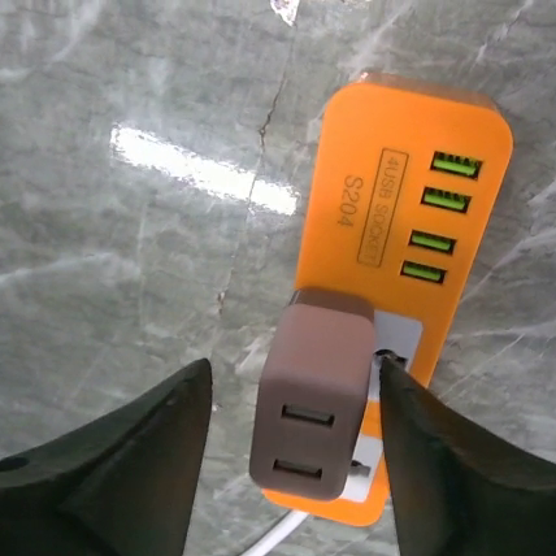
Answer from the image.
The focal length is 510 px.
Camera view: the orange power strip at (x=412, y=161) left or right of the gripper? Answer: Confirmed: right.
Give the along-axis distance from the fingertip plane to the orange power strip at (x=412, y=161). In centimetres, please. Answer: Around 3.3 cm to go.
